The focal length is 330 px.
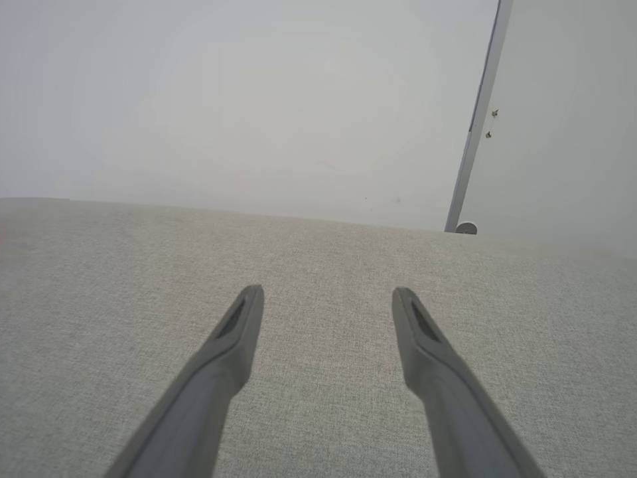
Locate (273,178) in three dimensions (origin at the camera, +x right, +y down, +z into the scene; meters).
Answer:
(-0.091, -0.123, 0.663)

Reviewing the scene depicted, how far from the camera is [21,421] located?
0.191 metres

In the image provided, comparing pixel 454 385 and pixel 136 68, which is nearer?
pixel 454 385

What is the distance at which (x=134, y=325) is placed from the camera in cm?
25.5

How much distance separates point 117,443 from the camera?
18.2 cm

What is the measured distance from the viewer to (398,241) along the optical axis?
38.3cm

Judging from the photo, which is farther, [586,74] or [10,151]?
[10,151]

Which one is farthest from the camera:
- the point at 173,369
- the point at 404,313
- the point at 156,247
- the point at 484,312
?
the point at 156,247

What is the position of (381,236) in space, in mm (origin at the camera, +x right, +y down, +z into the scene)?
(76, -3, 395)

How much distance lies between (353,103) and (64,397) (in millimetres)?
544

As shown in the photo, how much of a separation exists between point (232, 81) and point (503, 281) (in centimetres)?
53.5

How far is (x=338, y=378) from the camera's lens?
21.9 cm

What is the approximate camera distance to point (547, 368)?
0.231m

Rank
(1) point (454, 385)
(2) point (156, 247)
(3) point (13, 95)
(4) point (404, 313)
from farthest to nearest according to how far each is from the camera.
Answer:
(3) point (13, 95) > (2) point (156, 247) > (4) point (404, 313) > (1) point (454, 385)

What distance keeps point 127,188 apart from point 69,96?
8.05 inches

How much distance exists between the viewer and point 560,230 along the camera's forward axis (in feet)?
2.146

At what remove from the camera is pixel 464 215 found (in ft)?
2.219

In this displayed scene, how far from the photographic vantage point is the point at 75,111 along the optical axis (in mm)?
655

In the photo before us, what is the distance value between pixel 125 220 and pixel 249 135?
0.294 m

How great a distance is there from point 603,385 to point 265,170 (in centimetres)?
58.5

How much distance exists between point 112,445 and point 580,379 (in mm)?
304

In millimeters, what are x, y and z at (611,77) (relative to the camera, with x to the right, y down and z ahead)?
(482, -266, 512)

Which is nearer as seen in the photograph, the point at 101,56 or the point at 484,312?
the point at 484,312
